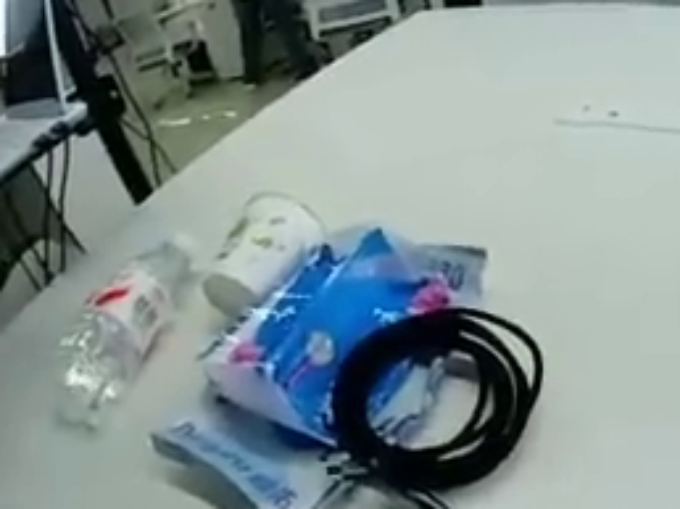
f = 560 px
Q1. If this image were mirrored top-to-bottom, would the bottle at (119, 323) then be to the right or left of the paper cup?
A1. Left

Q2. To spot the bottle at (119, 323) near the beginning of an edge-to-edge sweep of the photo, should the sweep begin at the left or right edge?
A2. Left

